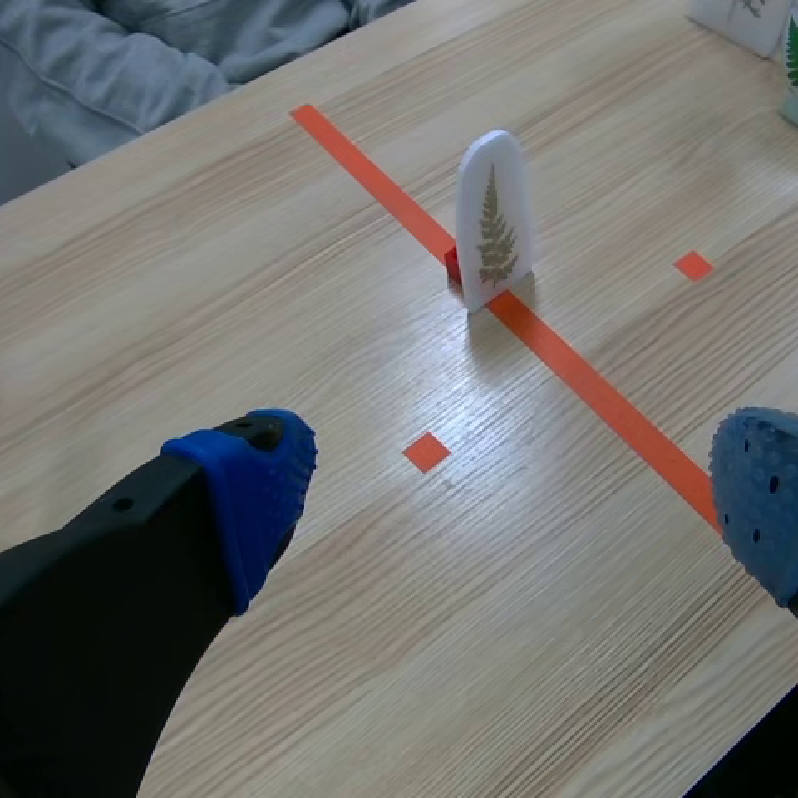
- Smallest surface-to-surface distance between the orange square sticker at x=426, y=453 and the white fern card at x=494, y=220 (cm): 8.7
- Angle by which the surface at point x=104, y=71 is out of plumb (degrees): 49
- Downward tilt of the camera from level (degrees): 58
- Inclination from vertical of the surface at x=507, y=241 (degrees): 4
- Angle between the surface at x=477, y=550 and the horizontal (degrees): 0
